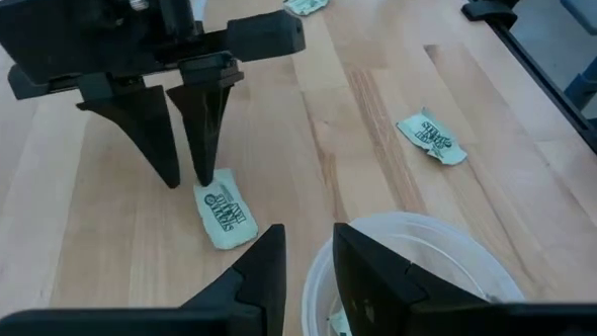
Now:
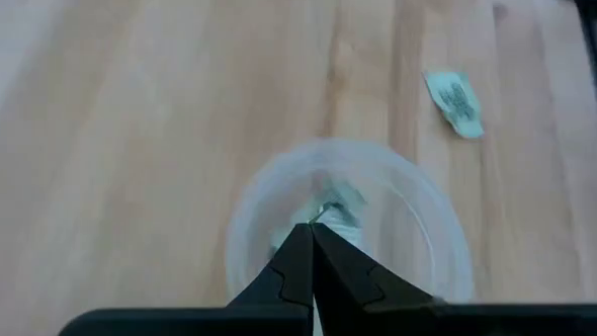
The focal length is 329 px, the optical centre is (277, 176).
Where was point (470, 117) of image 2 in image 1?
[449, 146]
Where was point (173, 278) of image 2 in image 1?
out of view
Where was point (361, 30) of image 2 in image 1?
[329, 106]
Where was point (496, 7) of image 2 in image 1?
[427, 48]
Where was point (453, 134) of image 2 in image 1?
[442, 165]
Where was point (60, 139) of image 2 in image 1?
[109, 298]
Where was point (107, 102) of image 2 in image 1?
[140, 248]
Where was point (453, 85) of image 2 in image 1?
[424, 124]
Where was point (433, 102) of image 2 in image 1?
[414, 145]
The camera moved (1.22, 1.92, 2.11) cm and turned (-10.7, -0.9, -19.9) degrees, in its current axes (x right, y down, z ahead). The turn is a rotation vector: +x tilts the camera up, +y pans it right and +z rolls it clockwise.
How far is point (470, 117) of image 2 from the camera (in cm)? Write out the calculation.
In image 1: (449, 146)
Lens distortion: small
Without the rotation = (449, 146) rotated by (10.7, 0.9, 19.9) degrees = (469, 147)
Parallax in y = 147 − 117 = 30 px
Pixels from centre = 147 − 176 = -29 px
Depth = (focal length × move down − pixels from centre × move ahead) / parallax = (329 × 1.92 − (-29) × 2.11) / 30 = (631.68 − (-61.19)) / 30 = 692.87 / 30 = 23.1 cm
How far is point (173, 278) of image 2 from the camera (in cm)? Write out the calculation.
In image 1: out of view, so can't triangulate
Depth ≈ 16.9 cm
